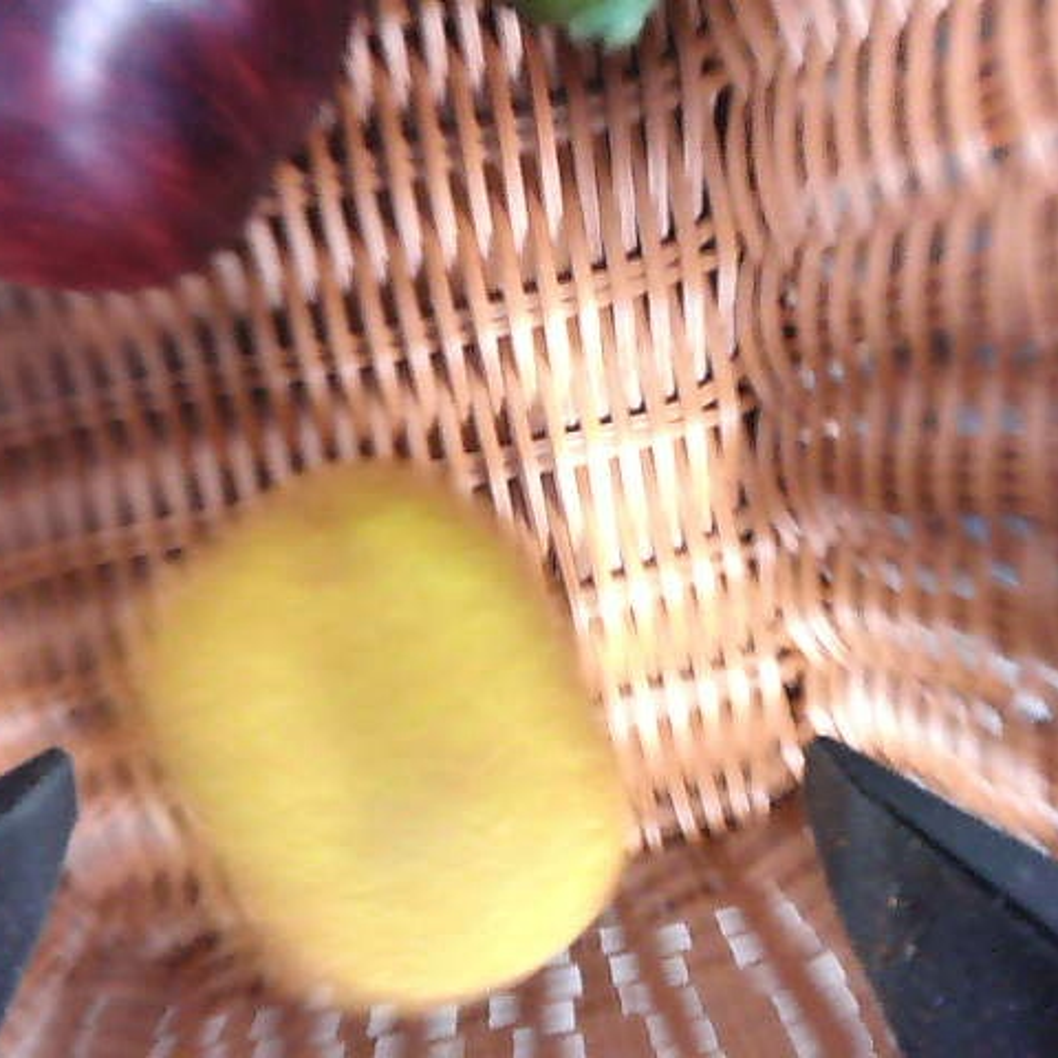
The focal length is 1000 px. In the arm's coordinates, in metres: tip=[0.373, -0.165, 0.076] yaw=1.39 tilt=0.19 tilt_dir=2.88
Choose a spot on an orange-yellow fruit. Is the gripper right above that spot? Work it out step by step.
Orange-yellow fruit: pixel (386, 739)
Going straight down, the gripper lands at: (452, 770)
Error right in the image: about -0.008 m
Error up in the image: about 0.007 m
Image right, in the arm's axes = (cos(yaw), sin(yaw)) = (cos(1.39), sin(1.39)) = (0.180, 0.984)
Image up, in the arm's axes = (-sin(yaw), cos(yaw)) = (-0.984, 0.180)
Move = error right * image right + error up * image up = -0.008 * (0.180, 0.984) + 0.007 * (-0.984, 0.180) = (-0.008, -0.007) m
Goal = tip + move = (0.373, -0.165) + (-0.008, -0.007) = (0.365, -0.172) m
Distance to move = sqrt((-0.008)^2 + (-0.007)^2) = 0.011 m
Lined up (within 0.02 m)? 0.011 < 0.02, so yes
